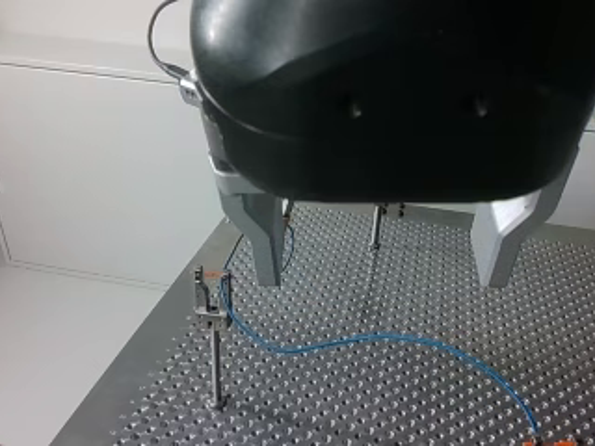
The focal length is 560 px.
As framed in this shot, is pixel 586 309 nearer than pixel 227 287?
No

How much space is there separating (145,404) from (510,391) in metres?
0.383

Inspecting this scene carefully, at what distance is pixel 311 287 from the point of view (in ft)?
2.551

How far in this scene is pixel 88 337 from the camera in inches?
66.33

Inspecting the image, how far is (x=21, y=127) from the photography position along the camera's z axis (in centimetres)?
169.4

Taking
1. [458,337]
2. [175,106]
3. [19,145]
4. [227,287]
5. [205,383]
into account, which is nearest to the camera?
[227,287]

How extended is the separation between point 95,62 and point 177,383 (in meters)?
1.204

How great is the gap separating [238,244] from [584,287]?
513 mm

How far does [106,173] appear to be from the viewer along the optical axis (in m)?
1.708

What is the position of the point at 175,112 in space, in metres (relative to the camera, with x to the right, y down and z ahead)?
(-0.325, -0.296, 1.551)

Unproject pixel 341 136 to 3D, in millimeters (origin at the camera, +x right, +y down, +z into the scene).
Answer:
(7, -14, 93)

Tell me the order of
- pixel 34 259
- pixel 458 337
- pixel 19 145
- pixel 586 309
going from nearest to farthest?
pixel 458 337 < pixel 586 309 < pixel 19 145 < pixel 34 259

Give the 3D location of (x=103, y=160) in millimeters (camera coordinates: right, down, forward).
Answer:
(-560, -180, 1688)

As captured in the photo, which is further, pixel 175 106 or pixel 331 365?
pixel 175 106

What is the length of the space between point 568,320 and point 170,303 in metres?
0.522

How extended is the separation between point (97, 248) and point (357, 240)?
1224 millimetres

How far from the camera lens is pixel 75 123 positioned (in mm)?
1643

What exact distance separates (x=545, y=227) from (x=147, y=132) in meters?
1.096

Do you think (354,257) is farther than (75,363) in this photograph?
No

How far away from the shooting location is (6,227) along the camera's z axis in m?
1.915

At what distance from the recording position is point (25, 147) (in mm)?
1728

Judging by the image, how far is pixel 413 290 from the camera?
0.775 m

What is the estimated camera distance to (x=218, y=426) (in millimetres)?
567
